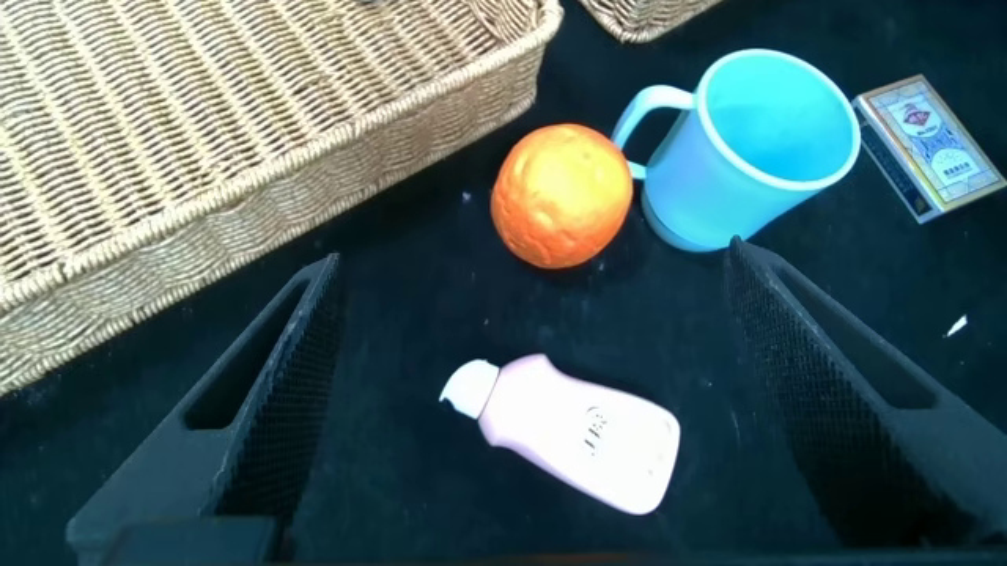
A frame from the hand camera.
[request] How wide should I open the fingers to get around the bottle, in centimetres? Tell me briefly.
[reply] 4.6 centimetres
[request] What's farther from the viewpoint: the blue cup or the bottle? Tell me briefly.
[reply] Looks like the blue cup.
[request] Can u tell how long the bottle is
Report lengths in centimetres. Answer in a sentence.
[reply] It's about 11.3 centimetres long.
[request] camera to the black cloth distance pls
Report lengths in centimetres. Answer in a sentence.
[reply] It's about 25.1 centimetres away.
